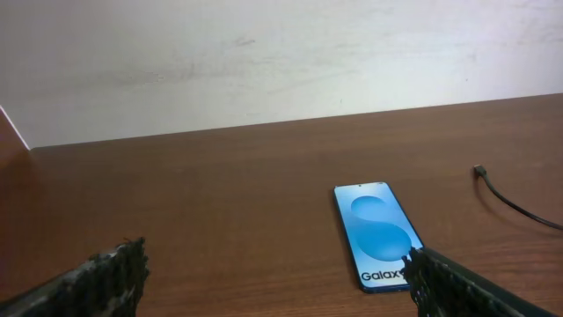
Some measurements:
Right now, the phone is 24.9 centimeters from the gripper tips.
